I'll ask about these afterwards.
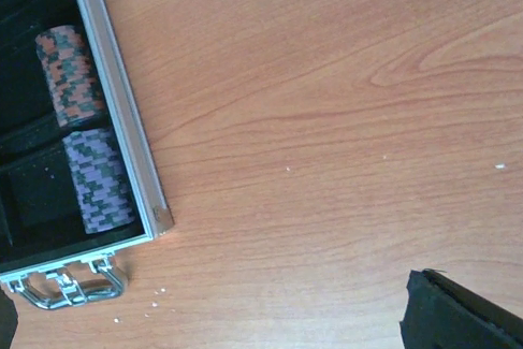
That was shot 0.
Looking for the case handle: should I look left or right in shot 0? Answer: left
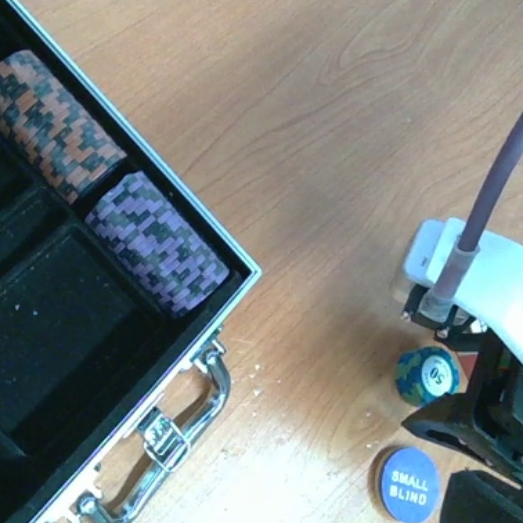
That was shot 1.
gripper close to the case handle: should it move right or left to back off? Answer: right
